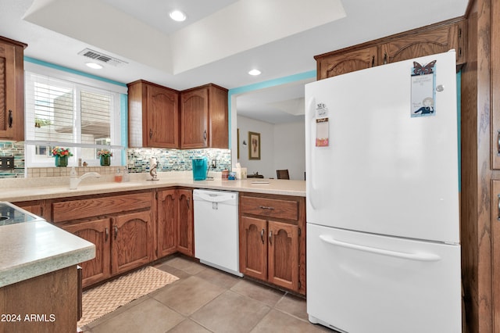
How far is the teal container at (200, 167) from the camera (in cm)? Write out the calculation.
Edge pixels: (199, 157), (199, 180)
Real size ≈ 28.9 cm
Size in the image = 180 - 157 = 23 px
Focal length ≈ 240 px
Distance = focal length × real size / size in the image = 240 × 28.9 / 23 = 301.6 cm
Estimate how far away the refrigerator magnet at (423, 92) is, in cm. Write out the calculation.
Edge pixels: (417, 61), (417, 117)
Real size ≈ 28.0 cm
Size in the image = 117 - 61 = 56 px
Distance = focal length × real size / size in the image = 240 × 28.0 / 56 = 120.0 cm
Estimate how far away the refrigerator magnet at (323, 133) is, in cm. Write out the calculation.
Edge pixels: (322, 118), (322, 147)
Real size ≈ 18.5 cm
Size in the image = 147 - 118 = 29 px
Distance = focal length × real size / size in the image = 240 × 18.5 / 29 = 153.1 cm
